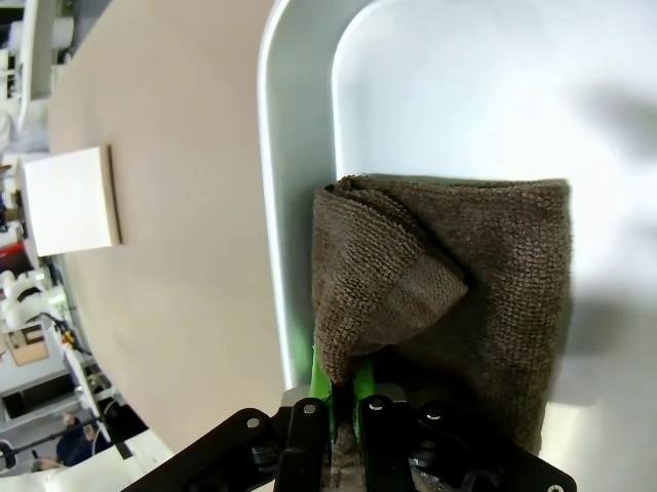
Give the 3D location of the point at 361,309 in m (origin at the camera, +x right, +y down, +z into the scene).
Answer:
(0.010, 0.017, 0.112)

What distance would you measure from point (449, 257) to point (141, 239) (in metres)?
0.29

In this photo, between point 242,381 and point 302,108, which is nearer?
point 302,108

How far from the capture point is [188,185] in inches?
9.22

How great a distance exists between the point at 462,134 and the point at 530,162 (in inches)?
0.94

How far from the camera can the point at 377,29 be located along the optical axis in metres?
0.12

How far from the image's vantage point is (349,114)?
13.7 cm

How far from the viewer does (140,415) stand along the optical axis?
1.765 feet

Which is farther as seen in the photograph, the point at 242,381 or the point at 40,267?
the point at 40,267

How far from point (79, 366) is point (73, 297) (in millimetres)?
1440

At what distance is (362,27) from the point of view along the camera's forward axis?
0.402 ft

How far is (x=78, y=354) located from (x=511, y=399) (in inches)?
92.25

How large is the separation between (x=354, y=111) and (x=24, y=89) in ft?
5.02

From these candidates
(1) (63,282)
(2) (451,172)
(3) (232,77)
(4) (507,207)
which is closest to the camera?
(4) (507,207)

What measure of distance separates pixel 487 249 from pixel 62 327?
2416 millimetres

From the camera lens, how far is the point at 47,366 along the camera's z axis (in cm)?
394.7

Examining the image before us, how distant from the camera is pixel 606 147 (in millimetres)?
83

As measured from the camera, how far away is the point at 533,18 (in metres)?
0.09

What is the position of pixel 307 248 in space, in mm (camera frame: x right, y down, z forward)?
(-8, -2, 147)

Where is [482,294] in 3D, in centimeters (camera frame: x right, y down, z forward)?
(4.6, 1.2, 10.4)

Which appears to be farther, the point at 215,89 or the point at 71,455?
the point at 71,455

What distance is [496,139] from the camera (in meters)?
0.10

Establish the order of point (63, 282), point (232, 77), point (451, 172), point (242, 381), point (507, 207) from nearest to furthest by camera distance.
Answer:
point (507, 207) → point (451, 172) → point (232, 77) → point (242, 381) → point (63, 282)
